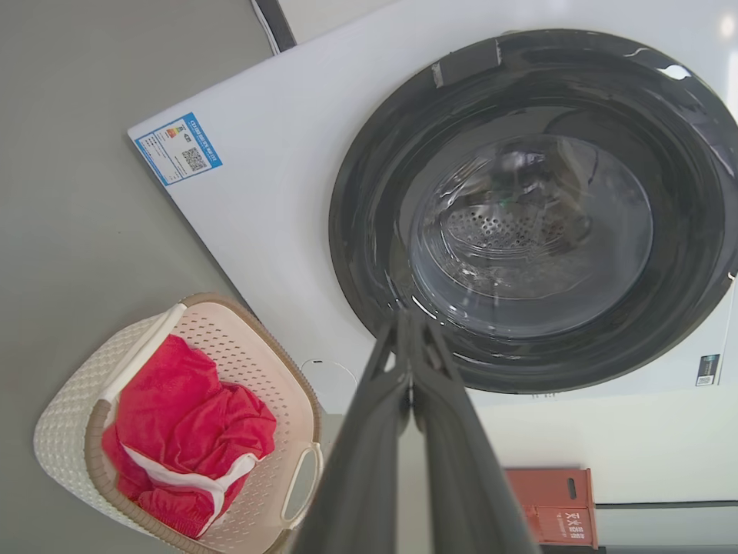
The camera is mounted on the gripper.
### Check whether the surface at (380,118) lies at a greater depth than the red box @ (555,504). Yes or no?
no

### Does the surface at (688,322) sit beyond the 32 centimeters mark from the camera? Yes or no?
yes

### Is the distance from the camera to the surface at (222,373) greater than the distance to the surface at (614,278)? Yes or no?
yes

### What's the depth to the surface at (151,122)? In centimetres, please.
50

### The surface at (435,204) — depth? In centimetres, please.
47

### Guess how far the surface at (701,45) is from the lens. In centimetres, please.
29

